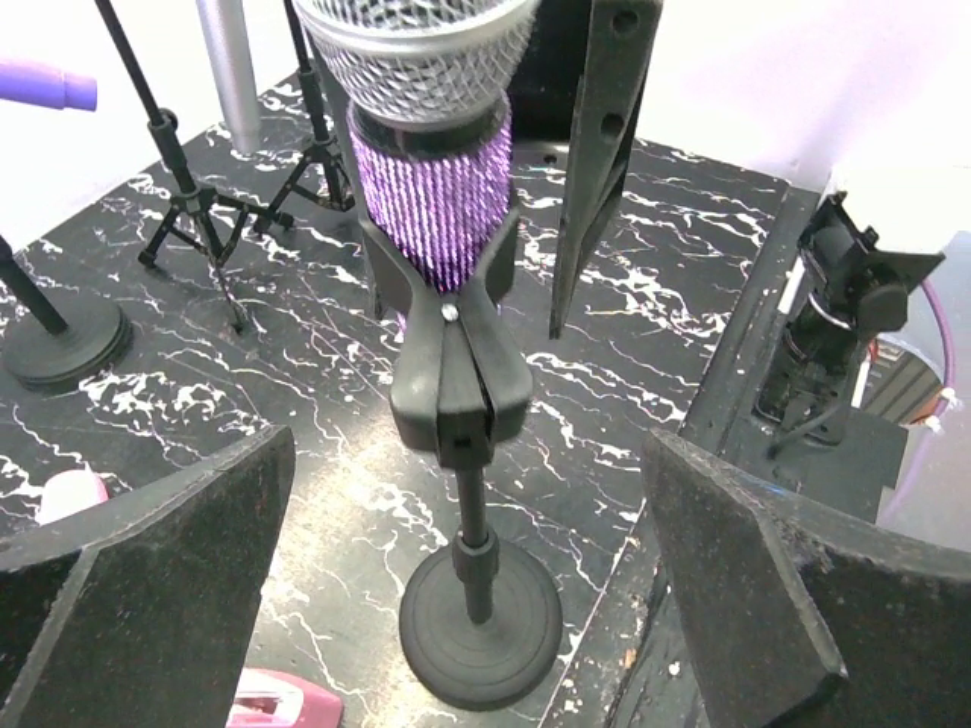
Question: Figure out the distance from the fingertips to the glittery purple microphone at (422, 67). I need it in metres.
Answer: Around 0.086m

